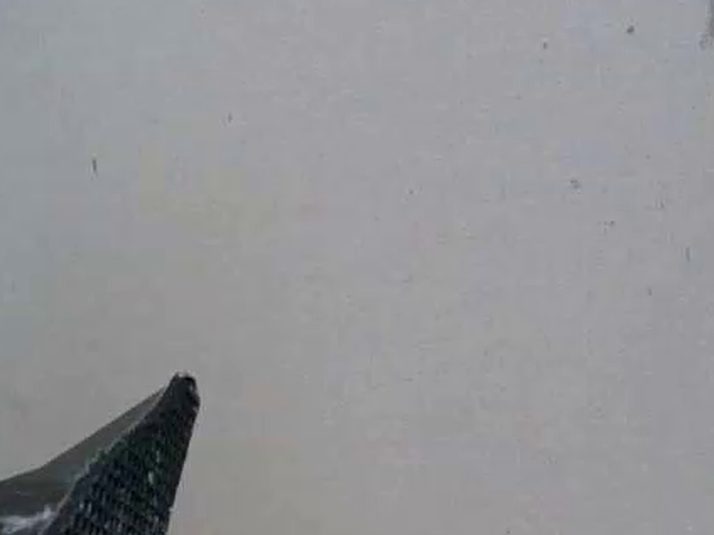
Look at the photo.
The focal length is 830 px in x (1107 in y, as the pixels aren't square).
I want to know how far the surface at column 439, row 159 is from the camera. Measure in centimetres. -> 55.0 centimetres
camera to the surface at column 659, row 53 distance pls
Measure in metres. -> 0.507 metres
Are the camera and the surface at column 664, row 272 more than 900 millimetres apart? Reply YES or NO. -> NO
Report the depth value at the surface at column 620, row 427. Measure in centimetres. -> 56.7 centimetres
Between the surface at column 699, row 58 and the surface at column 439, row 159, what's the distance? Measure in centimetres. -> 17.3 centimetres
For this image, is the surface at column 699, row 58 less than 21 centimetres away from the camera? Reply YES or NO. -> NO
